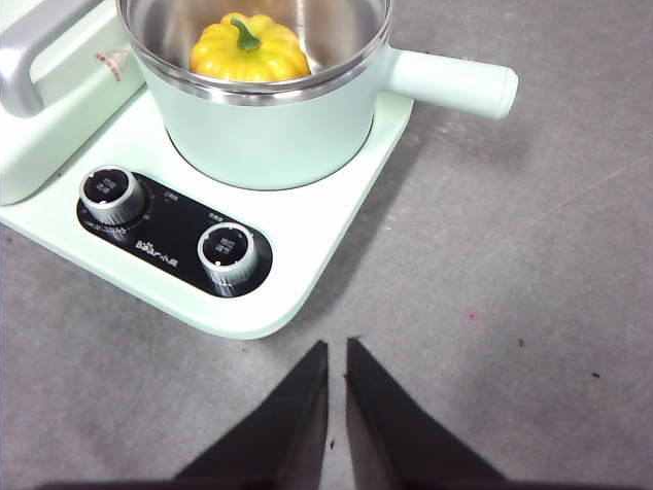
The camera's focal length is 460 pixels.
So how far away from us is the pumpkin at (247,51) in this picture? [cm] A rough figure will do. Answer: roughly 30 centimetres
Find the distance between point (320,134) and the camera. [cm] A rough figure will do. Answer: roughly 28 centimetres
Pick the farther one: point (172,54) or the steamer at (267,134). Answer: point (172,54)
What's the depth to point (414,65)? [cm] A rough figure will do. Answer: roughly 29 centimetres
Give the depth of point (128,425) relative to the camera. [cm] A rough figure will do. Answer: roughly 29 centimetres
